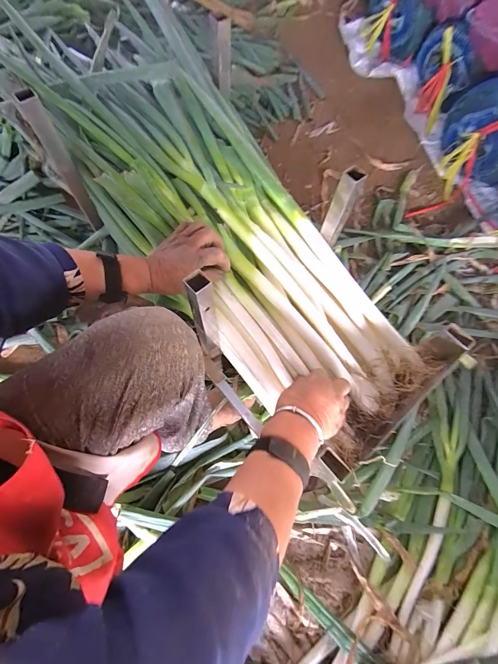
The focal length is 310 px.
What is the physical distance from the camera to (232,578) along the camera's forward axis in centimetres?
20.6

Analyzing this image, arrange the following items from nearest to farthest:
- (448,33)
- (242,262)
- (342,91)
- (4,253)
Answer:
1. (4,253)
2. (242,262)
3. (448,33)
4. (342,91)

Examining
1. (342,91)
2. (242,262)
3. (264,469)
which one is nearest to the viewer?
(264,469)

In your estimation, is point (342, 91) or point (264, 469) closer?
point (264, 469)

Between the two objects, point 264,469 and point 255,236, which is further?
point 255,236

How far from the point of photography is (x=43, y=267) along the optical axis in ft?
1.167

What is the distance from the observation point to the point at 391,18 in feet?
3.731

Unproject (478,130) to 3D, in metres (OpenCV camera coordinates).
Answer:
(0.687, -0.604, 0.961)

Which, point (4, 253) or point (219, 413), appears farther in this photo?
point (219, 413)

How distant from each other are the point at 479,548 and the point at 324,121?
1279mm

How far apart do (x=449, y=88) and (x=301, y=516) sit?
1386 mm

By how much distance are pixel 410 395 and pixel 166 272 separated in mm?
406

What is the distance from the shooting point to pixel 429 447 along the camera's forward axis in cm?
76.1

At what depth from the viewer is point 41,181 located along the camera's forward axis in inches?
31.42

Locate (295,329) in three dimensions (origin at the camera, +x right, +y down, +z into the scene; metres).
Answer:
(0.075, -0.003, 0.509)

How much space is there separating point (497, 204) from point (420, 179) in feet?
0.844

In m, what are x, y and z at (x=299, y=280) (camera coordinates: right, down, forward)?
(0.084, -0.087, 0.528)

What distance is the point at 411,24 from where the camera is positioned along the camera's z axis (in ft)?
3.590

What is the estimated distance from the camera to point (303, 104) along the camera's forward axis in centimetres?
112.5

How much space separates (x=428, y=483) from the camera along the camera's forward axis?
687 mm

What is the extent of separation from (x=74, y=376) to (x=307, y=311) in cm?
34.6

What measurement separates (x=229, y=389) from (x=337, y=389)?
0.233 meters

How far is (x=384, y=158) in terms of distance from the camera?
1087mm
